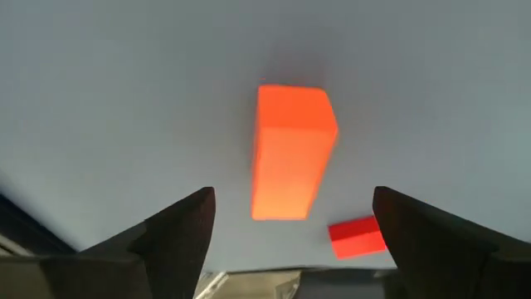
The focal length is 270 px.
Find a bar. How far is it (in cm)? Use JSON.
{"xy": [289, 154], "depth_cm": 10.5}
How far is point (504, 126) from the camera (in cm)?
14.2
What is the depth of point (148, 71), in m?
0.110
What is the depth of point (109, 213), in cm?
17.8
